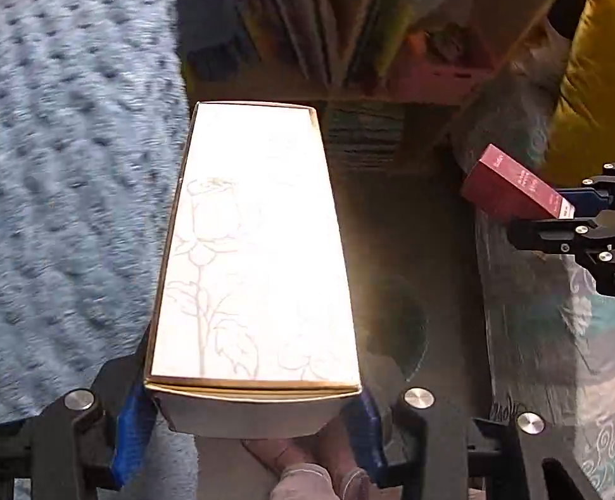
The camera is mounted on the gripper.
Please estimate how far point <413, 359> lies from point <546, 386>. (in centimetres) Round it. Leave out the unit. 30
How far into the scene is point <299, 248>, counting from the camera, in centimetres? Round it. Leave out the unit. 10
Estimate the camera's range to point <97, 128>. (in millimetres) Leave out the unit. 185
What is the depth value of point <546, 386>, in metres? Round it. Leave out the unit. 0.65
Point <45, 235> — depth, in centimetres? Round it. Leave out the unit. 17
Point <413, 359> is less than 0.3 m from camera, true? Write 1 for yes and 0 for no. 0
